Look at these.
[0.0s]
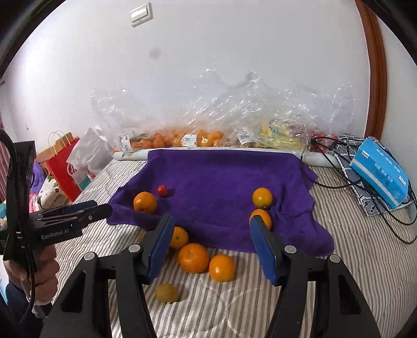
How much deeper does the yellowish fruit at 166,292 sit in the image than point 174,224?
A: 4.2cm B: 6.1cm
A: 4.2cm
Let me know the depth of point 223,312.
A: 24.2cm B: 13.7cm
B: 13.7cm
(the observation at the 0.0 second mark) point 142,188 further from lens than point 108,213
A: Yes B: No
A: Yes
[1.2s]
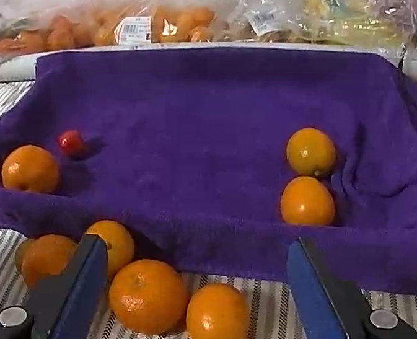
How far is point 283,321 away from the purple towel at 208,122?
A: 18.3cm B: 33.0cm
A: 18.3cm
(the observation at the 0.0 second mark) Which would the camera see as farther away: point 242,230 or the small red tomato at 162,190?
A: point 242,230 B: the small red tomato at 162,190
B: the small red tomato at 162,190
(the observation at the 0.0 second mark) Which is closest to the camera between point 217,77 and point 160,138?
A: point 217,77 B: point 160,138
A: point 217,77
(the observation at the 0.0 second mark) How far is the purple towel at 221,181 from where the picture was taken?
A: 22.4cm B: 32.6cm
B: 32.6cm
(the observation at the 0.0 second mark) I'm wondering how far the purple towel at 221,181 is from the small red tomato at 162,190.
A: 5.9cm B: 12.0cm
B: 12.0cm
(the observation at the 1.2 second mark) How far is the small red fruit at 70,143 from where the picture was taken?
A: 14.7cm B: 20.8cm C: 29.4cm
C: 29.4cm
